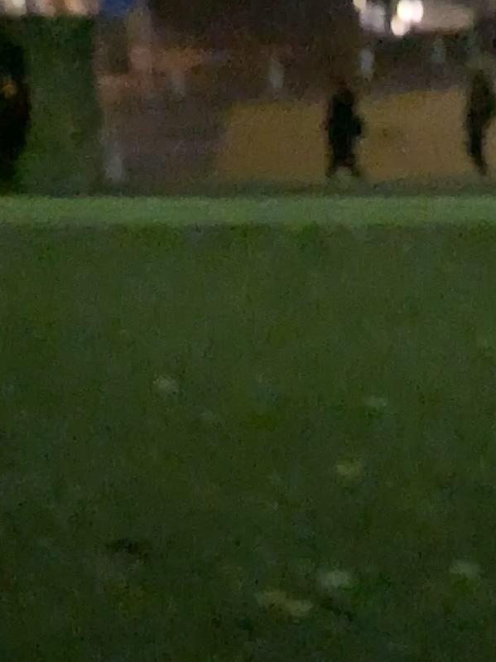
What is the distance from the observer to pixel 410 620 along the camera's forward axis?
10.0 ft

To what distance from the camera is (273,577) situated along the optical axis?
10.8 ft

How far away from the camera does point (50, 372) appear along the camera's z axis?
4935 millimetres

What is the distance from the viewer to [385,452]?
4076 mm

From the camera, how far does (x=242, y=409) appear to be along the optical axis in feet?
14.8

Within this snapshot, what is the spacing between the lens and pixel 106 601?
3177 mm
